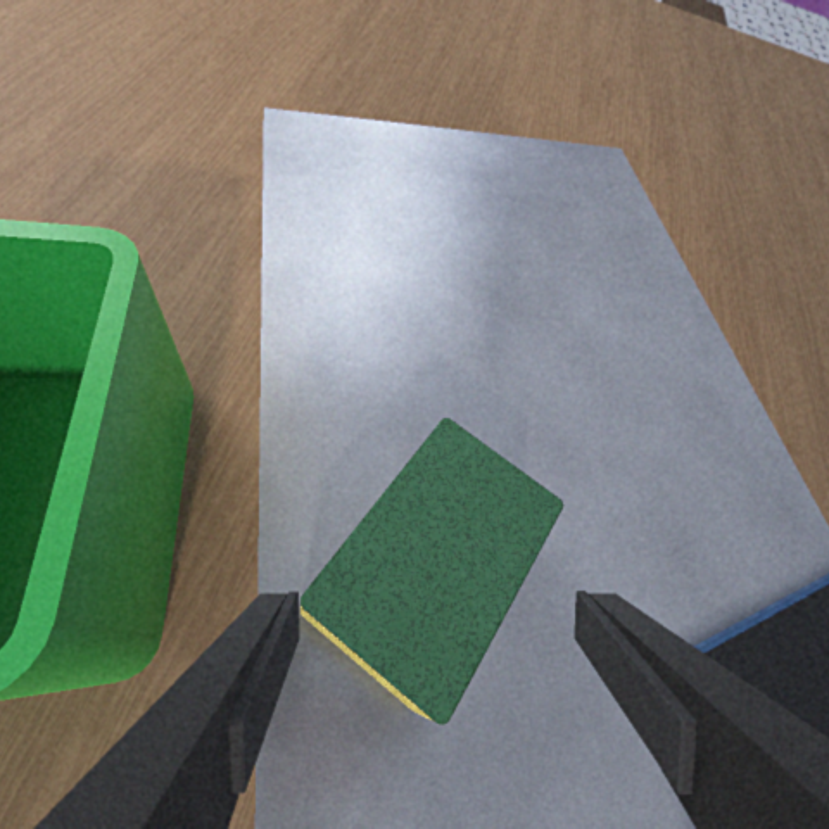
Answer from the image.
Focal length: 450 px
gripper axis vs point x=537, y=600: inside 3cm? True or false? -> false
Would lining up on point x=318, y=263 mean heading right? True or false? -> false
What is the projected distance from the fingertips to the sponge located at x=434, y=569 along the approach direction? (Unit: cm) A rough figure will do. Number only. -> 5
Depth to point x=318, y=263, please. (Unit: cm) A rough figure will do. Number only. -> 27
How far forward until the jaws are level with point x=537, y=600? (Unit: cm) A rough figure will do. Number only. -> 9
